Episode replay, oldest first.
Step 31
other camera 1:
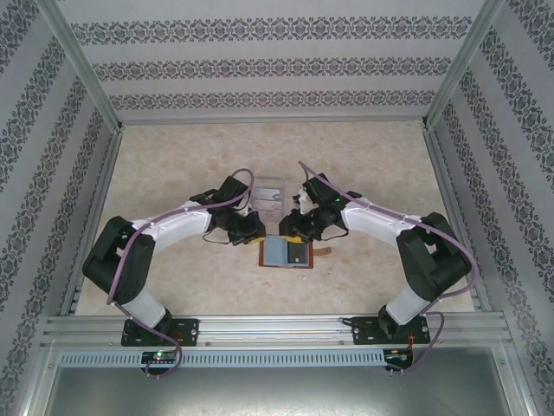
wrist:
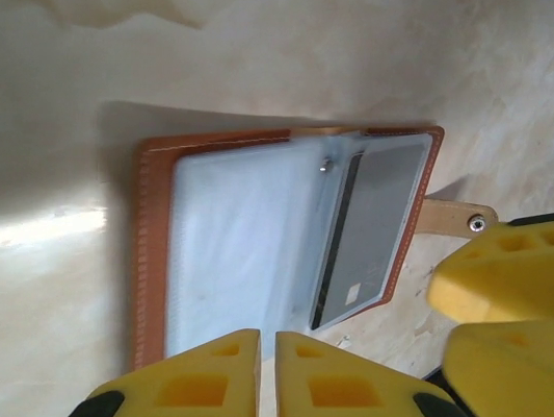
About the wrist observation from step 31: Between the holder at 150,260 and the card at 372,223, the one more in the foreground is the holder.
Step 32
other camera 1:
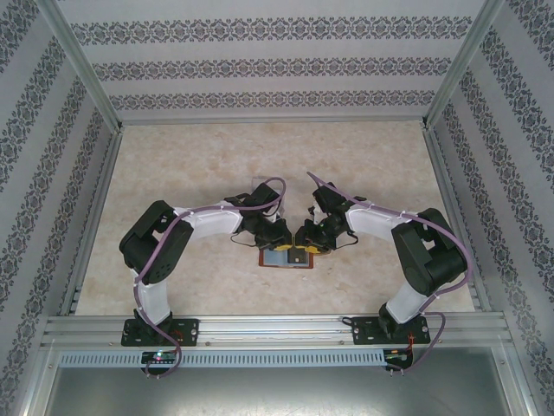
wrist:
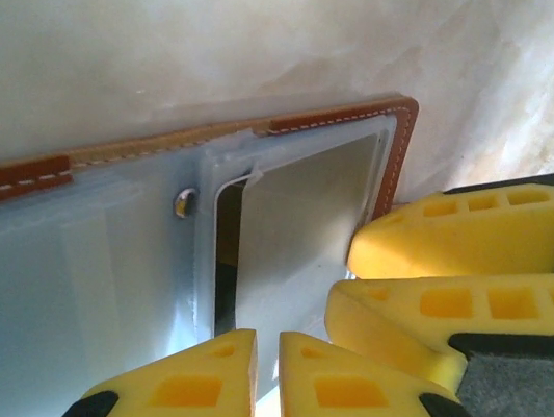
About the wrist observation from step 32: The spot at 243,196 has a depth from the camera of 9.0 cm.
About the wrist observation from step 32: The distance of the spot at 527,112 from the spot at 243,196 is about 17.1 cm.
